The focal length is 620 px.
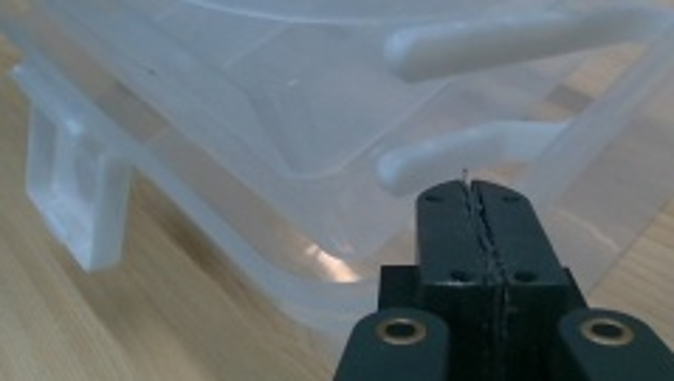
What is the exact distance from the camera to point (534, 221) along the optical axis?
98 millimetres

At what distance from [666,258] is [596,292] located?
1.22 inches

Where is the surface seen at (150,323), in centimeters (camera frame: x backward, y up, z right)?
(-27.2, -5.6, -7.8)

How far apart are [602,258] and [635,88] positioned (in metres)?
0.087

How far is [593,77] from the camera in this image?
290 mm

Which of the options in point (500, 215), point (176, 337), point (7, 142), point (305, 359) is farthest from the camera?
point (7, 142)

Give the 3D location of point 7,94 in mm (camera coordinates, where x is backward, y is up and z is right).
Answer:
(-433, 63, -214)

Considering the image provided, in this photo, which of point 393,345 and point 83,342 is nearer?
point 393,345

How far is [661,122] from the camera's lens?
20.2 centimetres

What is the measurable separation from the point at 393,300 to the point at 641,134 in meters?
0.149

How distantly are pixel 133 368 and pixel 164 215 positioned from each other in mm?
80

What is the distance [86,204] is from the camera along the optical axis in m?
0.225

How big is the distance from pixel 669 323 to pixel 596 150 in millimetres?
94

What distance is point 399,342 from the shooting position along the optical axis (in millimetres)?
71

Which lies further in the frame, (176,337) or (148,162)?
(176,337)

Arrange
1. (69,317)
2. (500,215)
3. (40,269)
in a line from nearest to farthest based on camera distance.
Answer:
(500,215) < (69,317) < (40,269)

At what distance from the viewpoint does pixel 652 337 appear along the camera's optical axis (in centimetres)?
6.7

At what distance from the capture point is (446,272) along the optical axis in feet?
0.275

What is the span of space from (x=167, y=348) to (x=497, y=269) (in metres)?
0.206

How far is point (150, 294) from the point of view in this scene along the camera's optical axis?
28.3cm

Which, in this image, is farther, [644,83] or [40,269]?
[40,269]

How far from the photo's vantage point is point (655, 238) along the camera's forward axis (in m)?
0.227

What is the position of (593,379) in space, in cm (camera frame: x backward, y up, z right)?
(-6.1, -2.0, 2.7)
